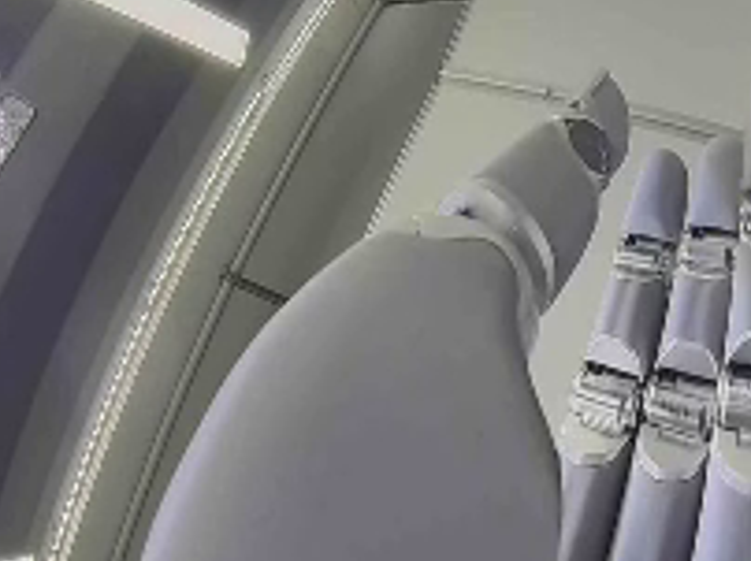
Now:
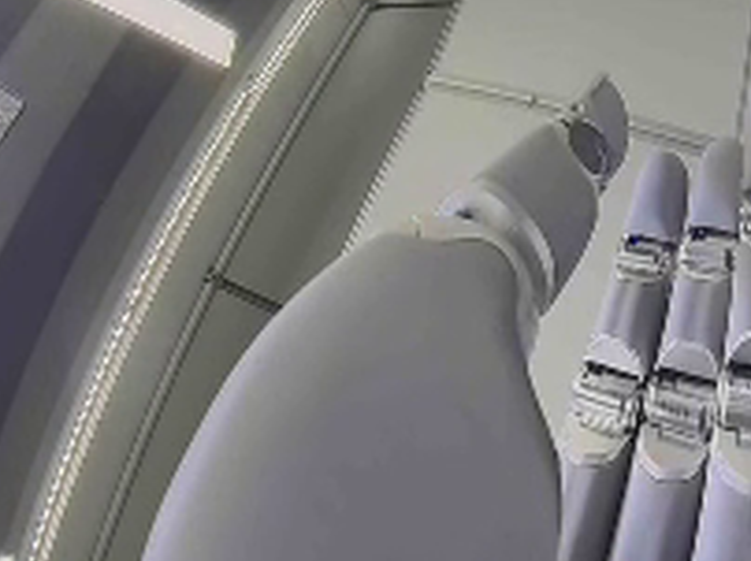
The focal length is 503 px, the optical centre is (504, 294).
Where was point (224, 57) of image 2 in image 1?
[238, 57]
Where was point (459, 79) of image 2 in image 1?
[472, 73]
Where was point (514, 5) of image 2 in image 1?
out of view
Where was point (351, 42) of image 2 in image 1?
[364, 38]
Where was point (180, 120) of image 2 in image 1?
[195, 120]
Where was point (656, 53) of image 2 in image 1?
[671, 43]
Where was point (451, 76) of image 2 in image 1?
[465, 70]
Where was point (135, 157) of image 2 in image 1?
[151, 159]
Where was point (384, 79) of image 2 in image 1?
[399, 75]
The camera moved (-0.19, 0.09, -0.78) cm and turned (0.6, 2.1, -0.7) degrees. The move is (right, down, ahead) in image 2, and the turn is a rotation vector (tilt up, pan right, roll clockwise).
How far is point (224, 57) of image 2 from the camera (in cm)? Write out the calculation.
In image 1: (238, 57)
Lens distortion: too large to triangulate
Depth by eye ≈ 120.2 cm
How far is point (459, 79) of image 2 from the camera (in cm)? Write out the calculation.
In image 1: (472, 73)
Lens distortion: too large to triangulate
Depth by eye ≈ 133.8 cm
